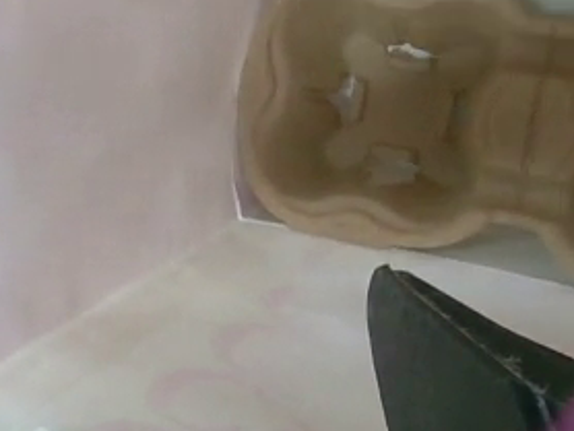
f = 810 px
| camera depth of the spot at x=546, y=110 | 0.278 m |
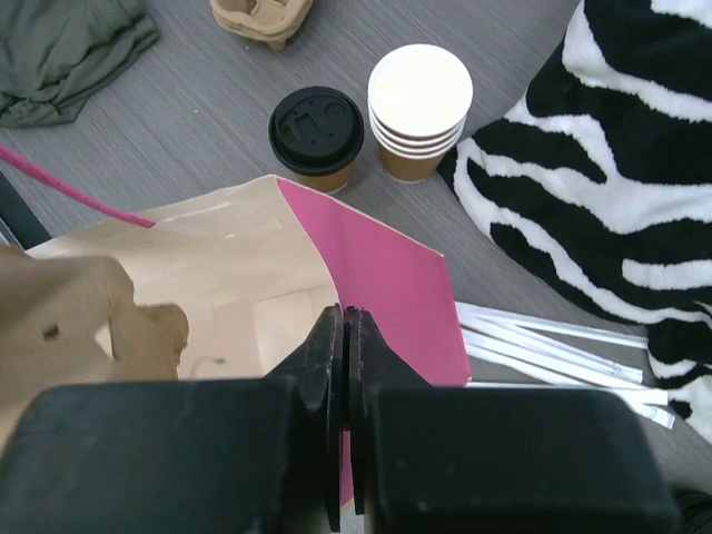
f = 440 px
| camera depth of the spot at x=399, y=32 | 0.529 m |
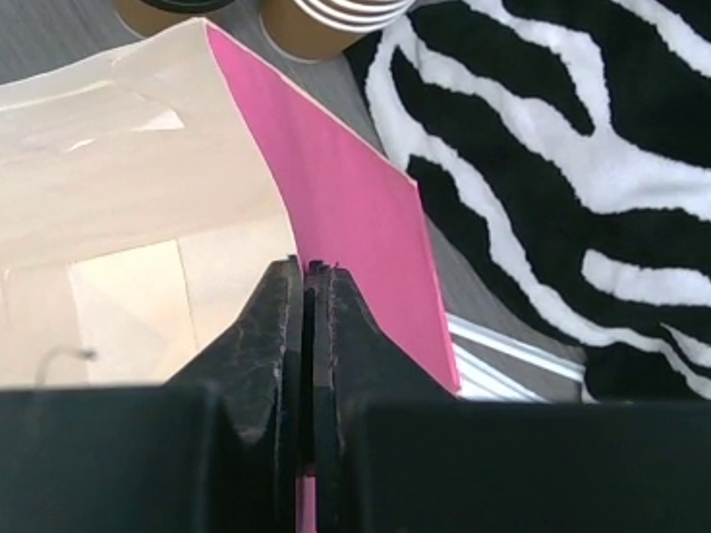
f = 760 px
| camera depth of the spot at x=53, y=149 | 0.199 m |
